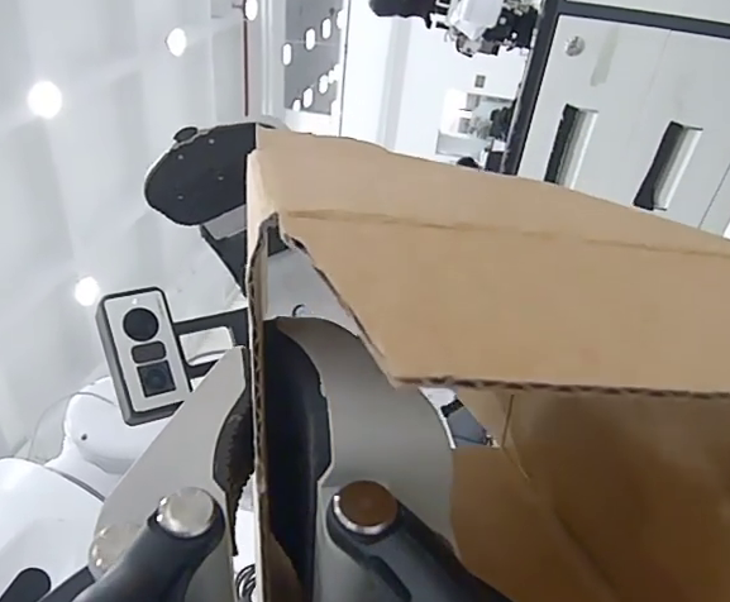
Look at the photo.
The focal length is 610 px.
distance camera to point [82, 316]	4.3 metres.
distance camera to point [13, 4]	3.6 metres.
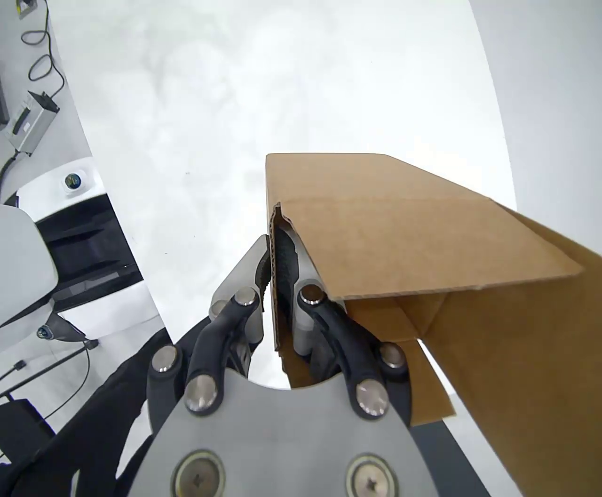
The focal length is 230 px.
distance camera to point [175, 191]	0.3 metres.
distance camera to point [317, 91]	0.3 metres.
